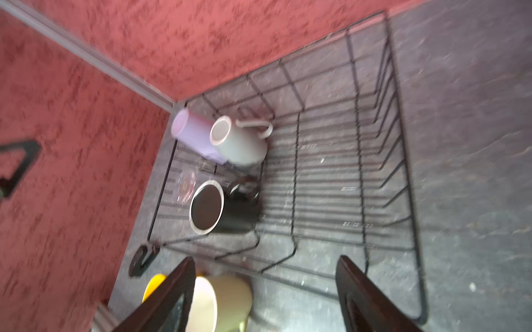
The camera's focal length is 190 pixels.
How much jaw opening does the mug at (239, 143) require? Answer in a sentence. The real width of the mug at (239, 143) is roughly 0.082 meters.
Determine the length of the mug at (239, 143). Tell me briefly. Physically, the mug at (239, 143) is about 0.116 meters in length.
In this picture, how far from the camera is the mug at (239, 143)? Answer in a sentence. The camera is separated from the mug at (239, 143) by 0.341 meters.
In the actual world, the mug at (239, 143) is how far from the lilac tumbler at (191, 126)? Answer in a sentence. Measured in 3D, the distance from the mug at (239, 143) to the lilac tumbler at (191, 126) is 0.114 meters.
